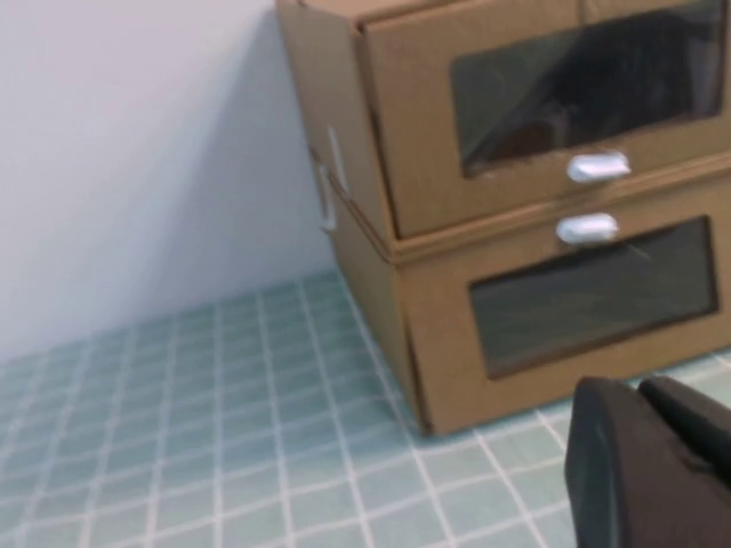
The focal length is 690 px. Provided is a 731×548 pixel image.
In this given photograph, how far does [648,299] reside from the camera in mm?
490

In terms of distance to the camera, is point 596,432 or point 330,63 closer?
point 596,432

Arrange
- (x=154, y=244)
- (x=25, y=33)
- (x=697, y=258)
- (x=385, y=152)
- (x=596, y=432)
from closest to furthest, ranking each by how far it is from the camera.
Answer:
1. (x=596, y=432)
2. (x=385, y=152)
3. (x=697, y=258)
4. (x=25, y=33)
5. (x=154, y=244)

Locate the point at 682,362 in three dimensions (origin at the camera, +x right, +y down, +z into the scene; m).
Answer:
(0.239, 0.059, 0.515)

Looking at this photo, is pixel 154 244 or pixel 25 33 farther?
pixel 154 244

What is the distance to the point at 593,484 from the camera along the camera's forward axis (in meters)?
0.10

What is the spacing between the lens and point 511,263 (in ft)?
1.49

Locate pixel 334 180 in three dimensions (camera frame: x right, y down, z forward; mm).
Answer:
(-21, -88, 594)

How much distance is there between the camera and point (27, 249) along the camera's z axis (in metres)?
0.72

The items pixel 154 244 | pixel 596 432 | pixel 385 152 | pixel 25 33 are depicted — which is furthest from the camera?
pixel 154 244

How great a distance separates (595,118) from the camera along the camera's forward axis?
0.43 meters

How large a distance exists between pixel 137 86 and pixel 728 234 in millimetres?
526

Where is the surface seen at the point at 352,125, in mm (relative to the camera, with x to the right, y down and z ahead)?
(-4, -101, 444)

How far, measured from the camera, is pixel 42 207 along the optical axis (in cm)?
70.1

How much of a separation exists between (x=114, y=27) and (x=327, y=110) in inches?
9.94

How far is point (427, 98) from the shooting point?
400 mm

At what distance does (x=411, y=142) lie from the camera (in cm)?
40.8

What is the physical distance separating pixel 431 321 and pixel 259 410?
0.629 ft

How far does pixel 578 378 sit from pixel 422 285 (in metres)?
0.14

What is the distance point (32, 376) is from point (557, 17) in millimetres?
604

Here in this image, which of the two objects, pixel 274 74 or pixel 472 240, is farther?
pixel 274 74

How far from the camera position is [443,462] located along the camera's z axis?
1.549 feet

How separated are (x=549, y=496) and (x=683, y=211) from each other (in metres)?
0.21
